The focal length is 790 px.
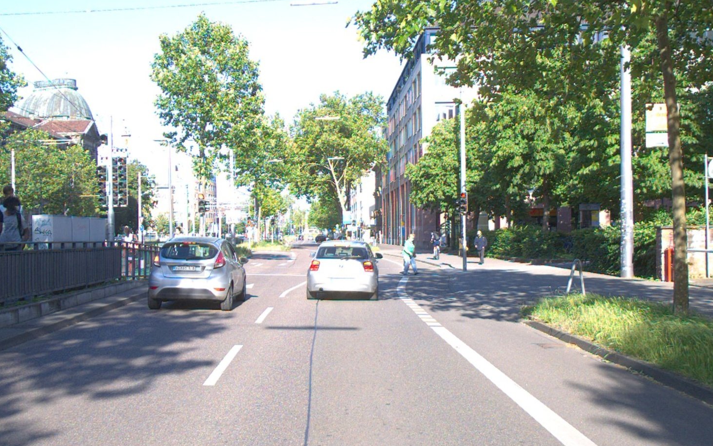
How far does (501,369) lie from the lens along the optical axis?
933 cm

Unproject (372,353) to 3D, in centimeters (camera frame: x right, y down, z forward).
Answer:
(21, 165, 1052)

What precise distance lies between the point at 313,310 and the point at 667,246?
41.3 ft

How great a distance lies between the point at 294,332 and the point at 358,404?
5.55 metres

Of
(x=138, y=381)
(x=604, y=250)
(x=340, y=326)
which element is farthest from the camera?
(x=604, y=250)

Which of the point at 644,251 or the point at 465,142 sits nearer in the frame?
the point at 644,251

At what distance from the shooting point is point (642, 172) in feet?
94.8

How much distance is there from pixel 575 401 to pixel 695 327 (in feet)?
8.57

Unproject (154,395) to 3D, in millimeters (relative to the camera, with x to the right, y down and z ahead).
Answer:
(-1941, 1582, 7550)

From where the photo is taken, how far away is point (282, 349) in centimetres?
1083

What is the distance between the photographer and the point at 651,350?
9.53 metres

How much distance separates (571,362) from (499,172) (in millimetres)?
32843

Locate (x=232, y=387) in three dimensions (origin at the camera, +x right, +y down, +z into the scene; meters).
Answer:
(-1.27, 1.61, 8.05)

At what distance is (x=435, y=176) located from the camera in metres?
55.8

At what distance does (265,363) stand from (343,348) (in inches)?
63.0

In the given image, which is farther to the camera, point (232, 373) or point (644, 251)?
point (644, 251)

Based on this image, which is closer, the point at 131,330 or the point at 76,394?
the point at 76,394

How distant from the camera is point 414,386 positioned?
26.8 feet

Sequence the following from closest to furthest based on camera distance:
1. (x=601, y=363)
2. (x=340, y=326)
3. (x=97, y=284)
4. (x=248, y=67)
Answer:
(x=601, y=363)
(x=340, y=326)
(x=97, y=284)
(x=248, y=67)

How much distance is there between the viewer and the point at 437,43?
12.0 meters

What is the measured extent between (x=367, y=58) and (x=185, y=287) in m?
5.96

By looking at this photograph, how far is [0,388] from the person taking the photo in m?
7.68

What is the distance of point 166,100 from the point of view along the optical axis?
38033 millimetres
